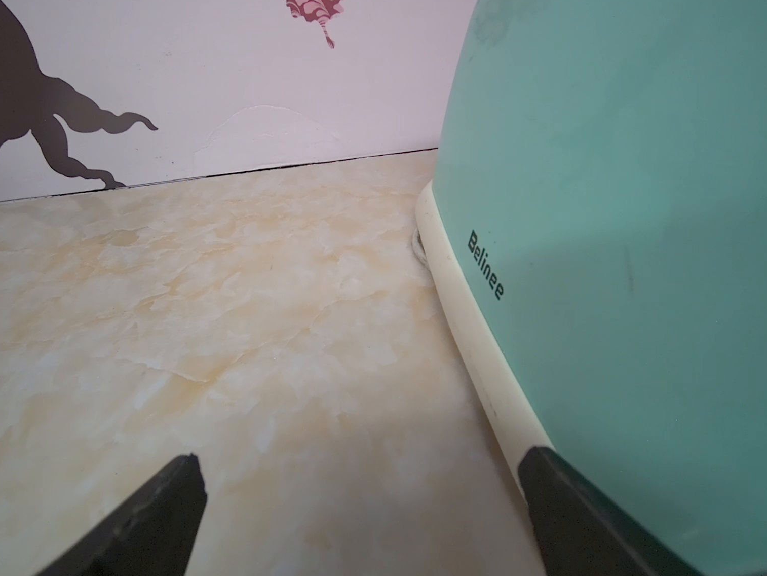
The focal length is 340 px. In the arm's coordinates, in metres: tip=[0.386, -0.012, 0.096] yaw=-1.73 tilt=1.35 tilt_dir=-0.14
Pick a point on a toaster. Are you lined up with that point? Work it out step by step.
Toaster: pixel (679, 223)
Spot straight below the gripper: (377, 564)
Error right in the picture ≈ 0.087 m
Error up in the picture ≈ 0.038 m
Picture right, in the arm's axes = (cos(yaw), sin(yaw)) = (cos(-1.73), sin(-1.73)) = (-0.159, -0.987)
Picture up, in the arm's axes = (-sin(yaw), cos(yaw)) = (0.987, -0.159)
Move = error right × picture right + error up × picture up = 0.087 × (-0.159, -0.987) + 0.038 × (0.987, -0.159) = (0.024, -0.092) m
New position = tip + move = (0.386, -0.012) + (0.024, -0.092) = (0.410, -0.104) m
Length of the move = √(0.024² + (-0.092)²) = 0.095 m
Lined up (within 0.02 m)? 0.095 ≥ 0.02, so no
